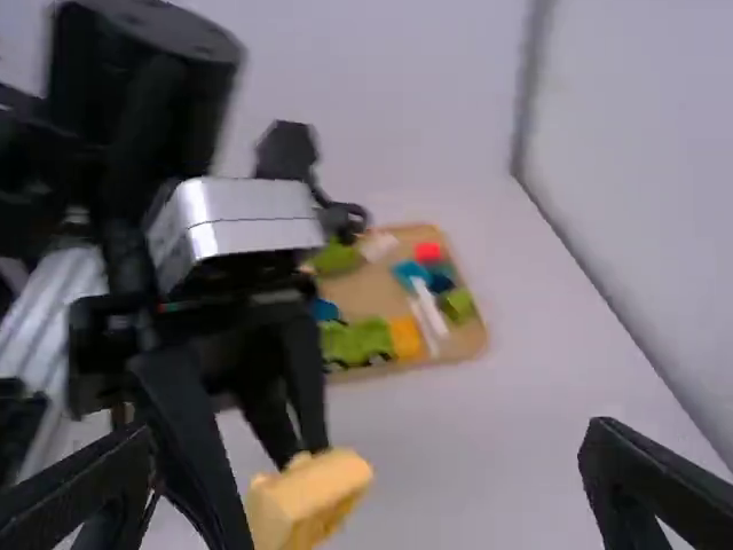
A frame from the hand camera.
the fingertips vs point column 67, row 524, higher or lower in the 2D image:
Higher.
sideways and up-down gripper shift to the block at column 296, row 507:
Left: 2.2 cm, then down: 4.2 cm.
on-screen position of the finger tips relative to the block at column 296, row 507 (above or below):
Above.
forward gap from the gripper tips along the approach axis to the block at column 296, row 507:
1.7 cm.
